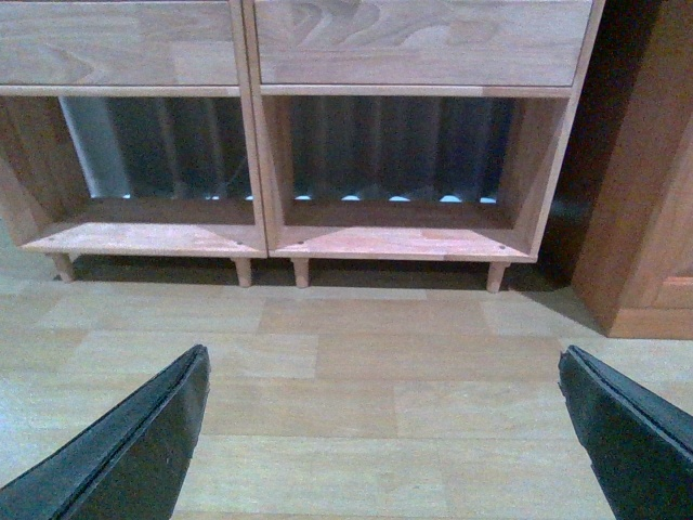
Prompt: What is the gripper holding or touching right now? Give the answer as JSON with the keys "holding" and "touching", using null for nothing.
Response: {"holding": null, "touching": null}

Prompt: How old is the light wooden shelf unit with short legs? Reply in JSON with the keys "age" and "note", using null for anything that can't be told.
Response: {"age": null, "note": "The photo does not show how old the shelf unit is."}

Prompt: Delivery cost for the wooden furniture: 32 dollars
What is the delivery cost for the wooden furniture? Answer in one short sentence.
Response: The delivery cost is 32 dollars.

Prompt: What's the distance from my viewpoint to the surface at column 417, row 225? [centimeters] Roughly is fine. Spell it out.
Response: One hundred ten centimetres.

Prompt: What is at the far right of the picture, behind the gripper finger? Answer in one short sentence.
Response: It is a reddish-brown wooden piece of furniture that looks like a cabinet.

